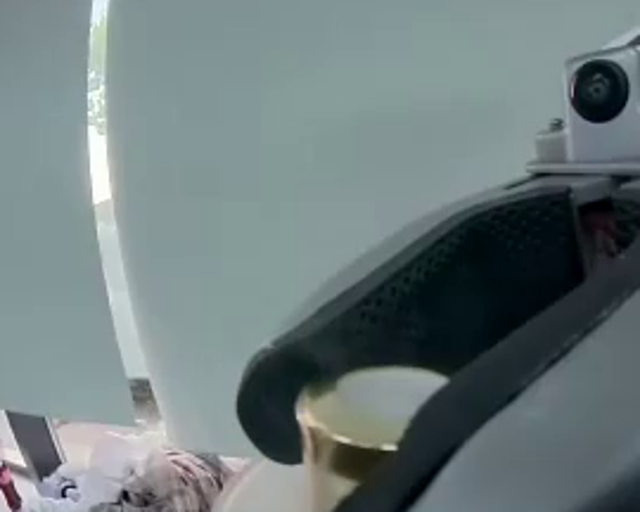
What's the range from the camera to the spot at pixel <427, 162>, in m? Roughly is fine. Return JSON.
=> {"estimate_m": 0.55}
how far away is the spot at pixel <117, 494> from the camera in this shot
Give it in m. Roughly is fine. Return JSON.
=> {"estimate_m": 0.61}
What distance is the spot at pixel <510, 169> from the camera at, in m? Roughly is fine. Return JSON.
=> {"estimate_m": 0.51}
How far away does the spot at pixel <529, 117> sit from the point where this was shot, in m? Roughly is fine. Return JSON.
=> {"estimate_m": 0.50}
